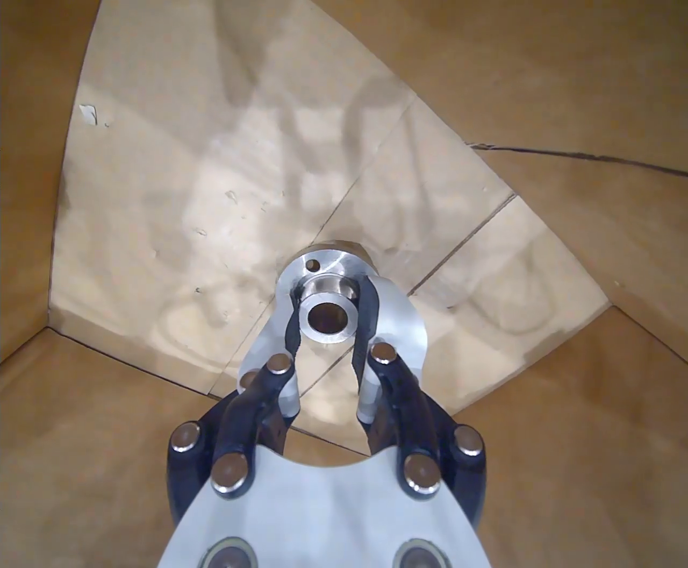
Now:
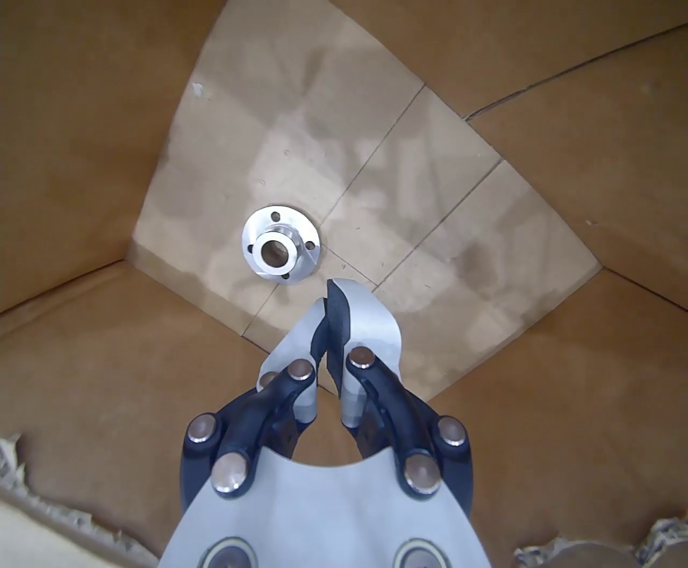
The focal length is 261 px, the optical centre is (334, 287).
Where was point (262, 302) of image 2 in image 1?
[227, 358]
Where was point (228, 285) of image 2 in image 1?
[182, 346]
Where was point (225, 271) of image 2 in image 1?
[174, 332]
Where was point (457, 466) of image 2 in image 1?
on the gripper
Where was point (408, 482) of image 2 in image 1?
on the gripper
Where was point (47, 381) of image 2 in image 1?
out of view
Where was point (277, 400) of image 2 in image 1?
on the gripper
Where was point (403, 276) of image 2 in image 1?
hidden
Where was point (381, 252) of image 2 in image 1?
hidden
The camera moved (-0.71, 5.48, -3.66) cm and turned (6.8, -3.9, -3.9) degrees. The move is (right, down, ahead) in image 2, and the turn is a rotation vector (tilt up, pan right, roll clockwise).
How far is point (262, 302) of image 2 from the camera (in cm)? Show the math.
Same point in image 1: (227, 358)
Lens distortion: small
With the camera's turn undone = (227, 358) rotated by (-6.8, 3.9, 3.9) degrees = (238, 383)
Parallax in y = 383 - 302 = 81 px
Pixels from centre = 383 - 287 = 96 px
Depth = (focal length * move down - pixels from centre * move ahead) / parallax = (261 * 5.48 - 96 * (-3.66)) / 81 = (1430.28 - (-351.36)) / 81 = 1781.64 / 81 = 22.0 cm
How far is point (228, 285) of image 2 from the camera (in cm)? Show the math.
Same point in image 1: (182, 346)
Lens distortion: small
With the camera's turn undone = (182, 346) rotated by (-6.8, 3.9, 3.9) degrees = (196, 367)
Parallax in y = 367 - 285 = 82 px
Pixels from centre = 367 - 287 = 80 px
Depth = (focal length * move down - pixels from centre * move ahead) / parallax = (261 * 5.48 - 80 * (-3.66)) / 82 = (1430.28 - (-292.8)) / 82 = 1723.08 / 82 = 21.0 cm
